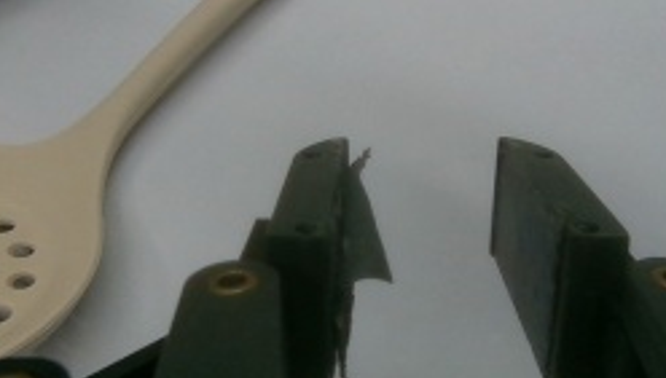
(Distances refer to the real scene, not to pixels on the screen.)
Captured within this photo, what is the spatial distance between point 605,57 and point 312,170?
0.541ft

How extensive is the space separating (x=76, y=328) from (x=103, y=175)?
4.7 cm

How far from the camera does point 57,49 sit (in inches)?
9.25

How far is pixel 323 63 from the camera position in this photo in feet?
0.726

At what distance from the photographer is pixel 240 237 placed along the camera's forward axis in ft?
0.613

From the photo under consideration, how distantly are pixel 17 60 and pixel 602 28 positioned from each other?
232 millimetres

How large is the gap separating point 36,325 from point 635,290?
138 mm

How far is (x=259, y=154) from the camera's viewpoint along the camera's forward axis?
202mm

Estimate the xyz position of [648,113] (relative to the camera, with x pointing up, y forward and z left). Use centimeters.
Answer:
(2.7, 19.8, -11.2)

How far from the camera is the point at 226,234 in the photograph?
0.188 m

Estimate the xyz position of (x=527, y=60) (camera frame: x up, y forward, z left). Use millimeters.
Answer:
(49, 215, -74)

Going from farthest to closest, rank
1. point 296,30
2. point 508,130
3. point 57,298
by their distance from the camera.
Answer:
point 296,30, point 508,130, point 57,298

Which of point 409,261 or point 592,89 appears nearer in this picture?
point 409,261

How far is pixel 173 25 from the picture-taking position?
237 millimetres

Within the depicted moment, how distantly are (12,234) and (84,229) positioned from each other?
20 mm

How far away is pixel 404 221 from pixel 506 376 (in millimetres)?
54

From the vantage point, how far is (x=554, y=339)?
0.255 feet

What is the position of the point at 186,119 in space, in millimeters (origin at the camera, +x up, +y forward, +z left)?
(25, 212, 52)

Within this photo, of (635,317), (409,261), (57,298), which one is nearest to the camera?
(635,317)

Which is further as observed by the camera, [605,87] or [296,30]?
[296,30]

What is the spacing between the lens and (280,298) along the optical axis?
0.234 feet

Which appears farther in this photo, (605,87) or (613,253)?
(605,87)

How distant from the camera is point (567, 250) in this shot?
0.073 metres
